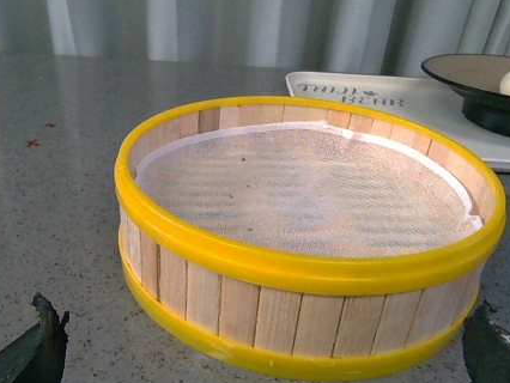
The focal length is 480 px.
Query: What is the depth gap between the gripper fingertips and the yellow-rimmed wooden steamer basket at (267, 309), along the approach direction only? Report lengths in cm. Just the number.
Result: 8.3
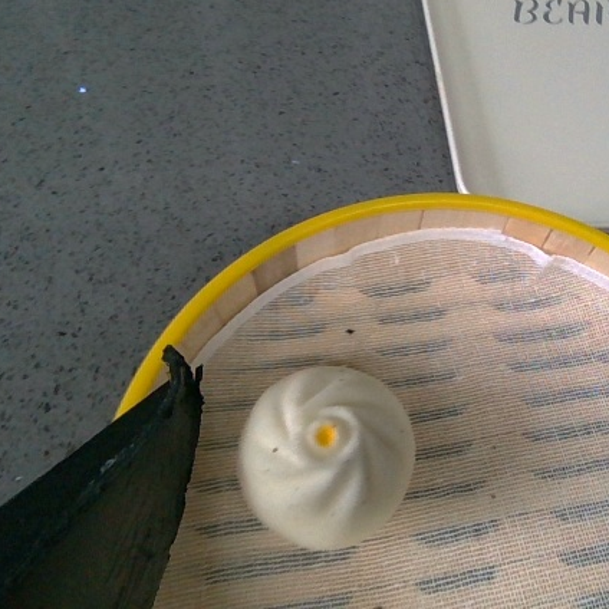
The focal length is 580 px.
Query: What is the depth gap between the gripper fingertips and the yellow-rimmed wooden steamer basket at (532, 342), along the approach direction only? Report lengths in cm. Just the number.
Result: 10.9
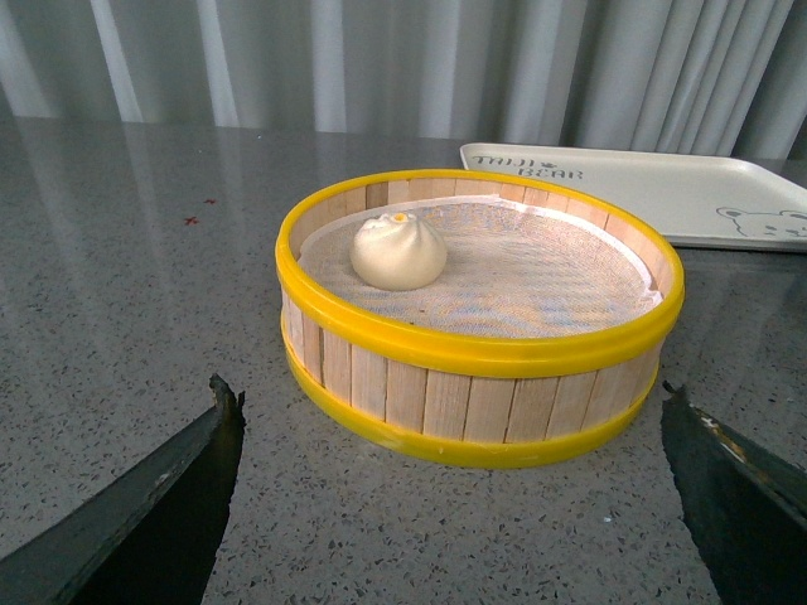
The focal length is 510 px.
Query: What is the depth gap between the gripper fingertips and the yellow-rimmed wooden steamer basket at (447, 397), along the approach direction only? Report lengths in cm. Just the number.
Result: 8.2
